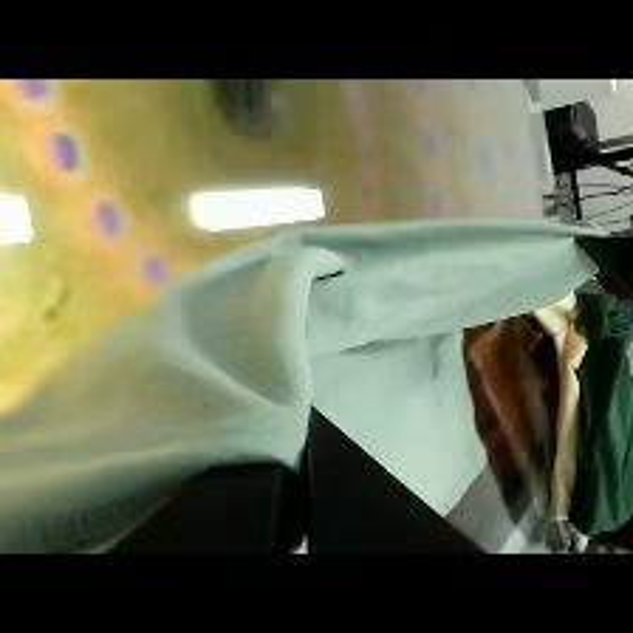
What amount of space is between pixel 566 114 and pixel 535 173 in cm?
160.7

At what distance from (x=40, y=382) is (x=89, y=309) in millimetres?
46

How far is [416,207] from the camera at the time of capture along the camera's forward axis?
70.3 cm

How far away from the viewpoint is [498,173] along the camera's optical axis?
92.7cm

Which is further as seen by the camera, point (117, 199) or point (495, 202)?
point (495, 202)

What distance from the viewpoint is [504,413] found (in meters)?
0.871

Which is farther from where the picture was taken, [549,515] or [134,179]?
[549,515]

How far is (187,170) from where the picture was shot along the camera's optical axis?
16.65 inches

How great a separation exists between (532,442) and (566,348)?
143mm

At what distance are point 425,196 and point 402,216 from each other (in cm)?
6.6

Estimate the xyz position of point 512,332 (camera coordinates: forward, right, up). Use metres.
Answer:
(0.920, 0.295, -0.006)

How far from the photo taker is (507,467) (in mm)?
866

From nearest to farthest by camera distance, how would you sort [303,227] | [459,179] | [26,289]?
[26,289]
[303,227]
[459,179]

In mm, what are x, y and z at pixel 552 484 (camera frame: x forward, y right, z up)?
(981, 373, -228)

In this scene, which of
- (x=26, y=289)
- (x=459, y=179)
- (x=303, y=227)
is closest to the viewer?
(x=26, y=289)

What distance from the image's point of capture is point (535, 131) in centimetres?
109.0

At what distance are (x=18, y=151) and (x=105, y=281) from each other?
0.077 meters

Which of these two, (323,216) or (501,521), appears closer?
(323,216)

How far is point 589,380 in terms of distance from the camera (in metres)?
0.921

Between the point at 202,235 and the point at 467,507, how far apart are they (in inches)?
18.90

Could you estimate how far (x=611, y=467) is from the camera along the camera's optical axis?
952mm

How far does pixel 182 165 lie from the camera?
42.0 cm

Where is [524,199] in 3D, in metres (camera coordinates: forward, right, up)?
(1.015, 0.343, 0.192)
